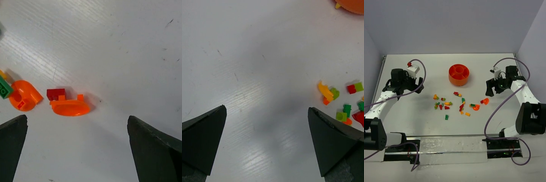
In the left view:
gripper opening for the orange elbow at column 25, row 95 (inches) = 2
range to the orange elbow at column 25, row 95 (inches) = 10
